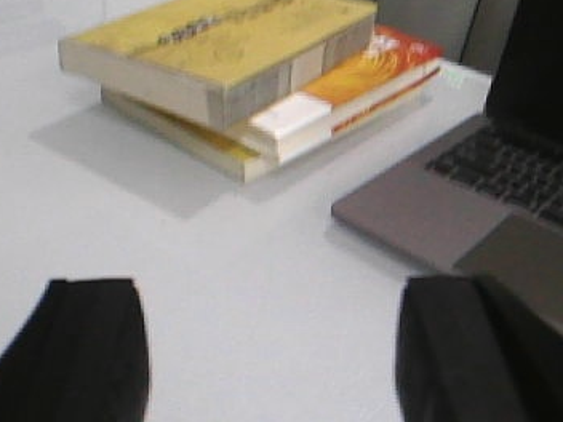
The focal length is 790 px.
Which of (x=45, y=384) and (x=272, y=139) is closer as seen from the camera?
(x=45, y=384)

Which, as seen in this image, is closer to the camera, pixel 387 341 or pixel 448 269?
pixel 387 341

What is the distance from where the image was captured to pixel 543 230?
1.611 feet

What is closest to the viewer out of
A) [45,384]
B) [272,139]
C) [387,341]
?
[45,384]

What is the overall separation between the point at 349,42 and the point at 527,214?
0.627 feet

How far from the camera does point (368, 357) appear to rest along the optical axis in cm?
39.7

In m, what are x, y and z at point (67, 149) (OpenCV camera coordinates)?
(-0.147, -0.042, 0.535)

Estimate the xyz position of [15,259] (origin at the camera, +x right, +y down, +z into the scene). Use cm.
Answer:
(-14.4, 2.6, 42.9)

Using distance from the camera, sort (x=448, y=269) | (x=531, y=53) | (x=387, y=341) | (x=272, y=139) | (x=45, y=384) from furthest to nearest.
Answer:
(x=531, y=53) → (x=272, y=139) → (x=448, y=269) → (x=387, y=341) → (x=45, y=384)

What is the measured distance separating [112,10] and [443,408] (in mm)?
743

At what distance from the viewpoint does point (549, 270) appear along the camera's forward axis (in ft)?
1.499

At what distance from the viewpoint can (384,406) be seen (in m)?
0.371

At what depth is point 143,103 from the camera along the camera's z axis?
563 mm

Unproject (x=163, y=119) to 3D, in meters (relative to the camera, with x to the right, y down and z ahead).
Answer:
(-0.083, -0.064, 0.548)

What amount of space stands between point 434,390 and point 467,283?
0.82 inches

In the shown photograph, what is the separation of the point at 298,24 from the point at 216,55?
0.090 meters

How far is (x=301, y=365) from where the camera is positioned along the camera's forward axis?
15.24 inches

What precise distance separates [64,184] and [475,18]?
0.685 m

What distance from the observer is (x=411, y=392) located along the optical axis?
10.9cm

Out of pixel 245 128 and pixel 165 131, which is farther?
pixel 165 131

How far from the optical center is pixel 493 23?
99.8 cm

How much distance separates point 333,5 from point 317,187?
0.178 meters

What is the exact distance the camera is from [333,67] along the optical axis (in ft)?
1.936
